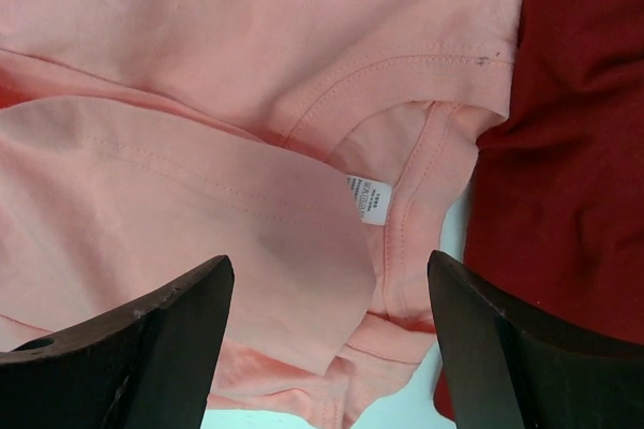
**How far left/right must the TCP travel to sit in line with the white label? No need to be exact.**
right: 2 cm

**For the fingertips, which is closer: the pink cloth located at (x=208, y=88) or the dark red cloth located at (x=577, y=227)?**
the pink cloth

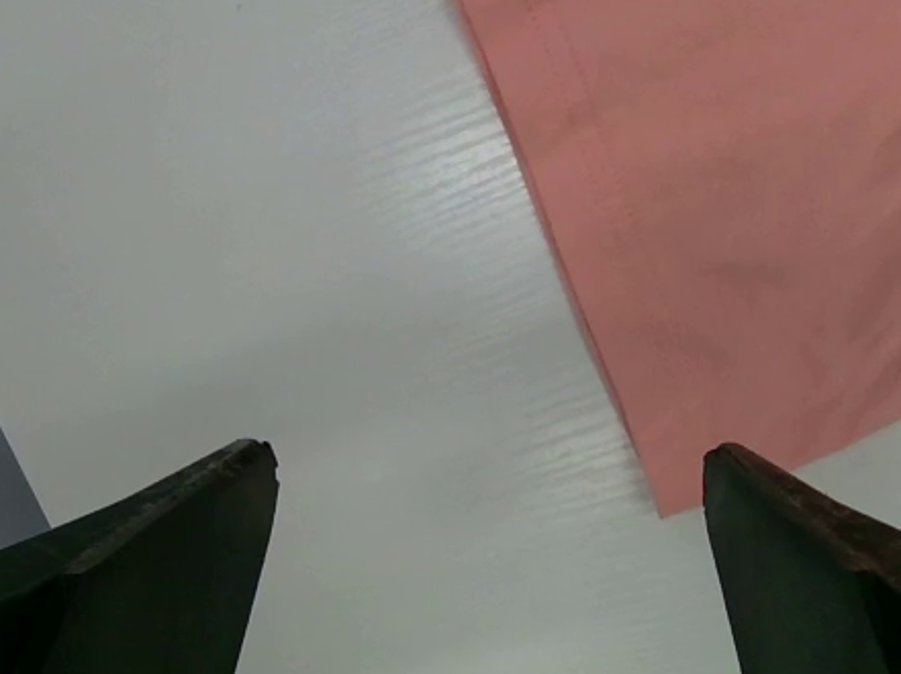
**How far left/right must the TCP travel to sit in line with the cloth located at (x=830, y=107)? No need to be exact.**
right: 10 cm

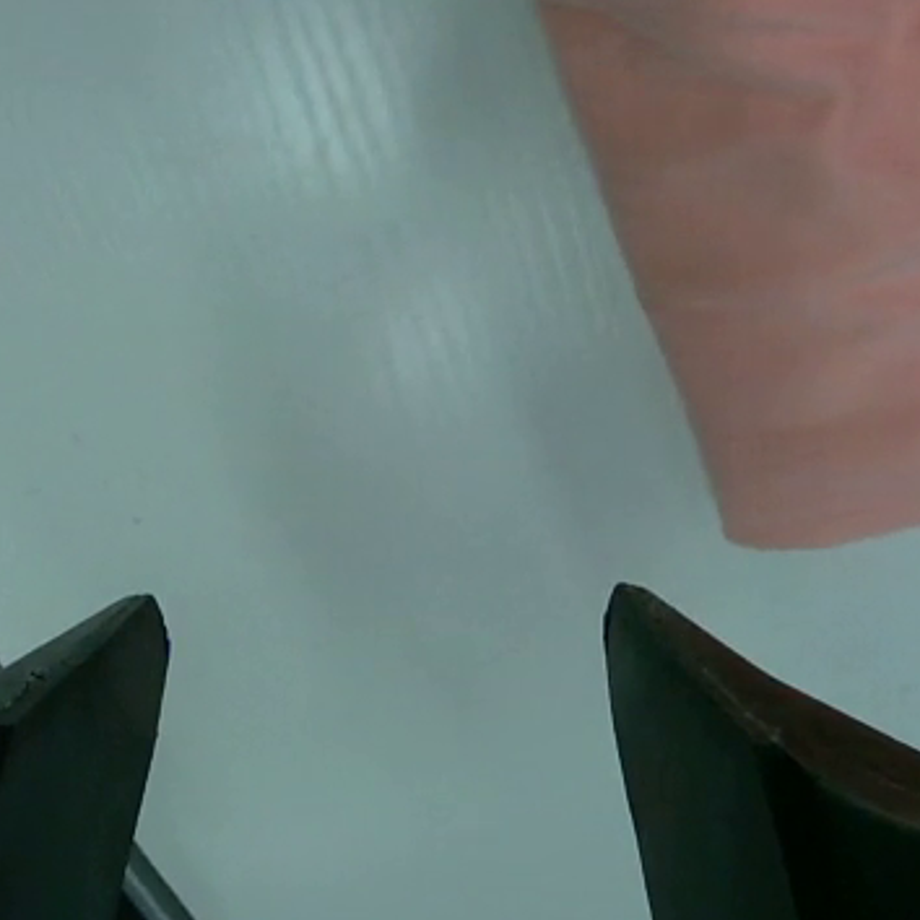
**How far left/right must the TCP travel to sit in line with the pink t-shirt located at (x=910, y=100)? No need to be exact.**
right: 9 cm

